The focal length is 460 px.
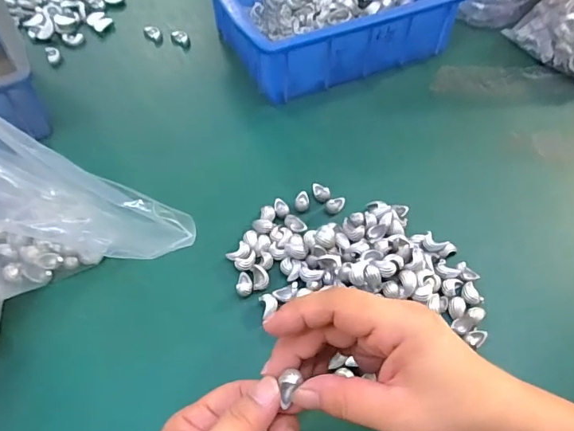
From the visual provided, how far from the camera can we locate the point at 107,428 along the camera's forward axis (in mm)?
301

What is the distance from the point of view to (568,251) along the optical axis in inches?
15.42

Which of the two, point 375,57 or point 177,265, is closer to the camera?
point 177,265

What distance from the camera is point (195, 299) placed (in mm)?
359

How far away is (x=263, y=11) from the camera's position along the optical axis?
542mm

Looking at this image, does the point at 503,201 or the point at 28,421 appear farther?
the point at 503,201

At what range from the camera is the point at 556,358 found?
0.339 meters

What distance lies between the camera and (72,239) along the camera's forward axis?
0.791 feet

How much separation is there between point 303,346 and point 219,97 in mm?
335

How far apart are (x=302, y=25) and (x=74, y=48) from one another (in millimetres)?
255

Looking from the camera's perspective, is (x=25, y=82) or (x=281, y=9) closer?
(x=25, y=82)

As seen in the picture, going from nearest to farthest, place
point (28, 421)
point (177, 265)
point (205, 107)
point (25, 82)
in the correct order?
point (28, 421) → point (177, 265) → point (25, 82) → point (205, 107)

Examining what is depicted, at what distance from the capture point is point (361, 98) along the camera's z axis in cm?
48.8

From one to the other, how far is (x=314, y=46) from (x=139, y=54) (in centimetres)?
21.0

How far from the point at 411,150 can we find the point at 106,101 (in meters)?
0.314

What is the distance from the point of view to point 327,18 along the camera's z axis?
50.6 cm

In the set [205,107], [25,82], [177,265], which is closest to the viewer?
[177,265]

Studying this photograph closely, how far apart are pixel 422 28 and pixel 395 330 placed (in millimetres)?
388

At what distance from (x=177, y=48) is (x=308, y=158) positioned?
0.217 meters

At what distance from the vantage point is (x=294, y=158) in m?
0.448

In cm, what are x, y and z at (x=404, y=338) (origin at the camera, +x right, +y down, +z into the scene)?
(5.5, 5.8, 20.8)

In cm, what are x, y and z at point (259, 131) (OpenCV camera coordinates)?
(-2.7, -8.1, 47.1)

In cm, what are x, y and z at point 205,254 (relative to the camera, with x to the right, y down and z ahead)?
(-6.7, 3.5, 38.4)
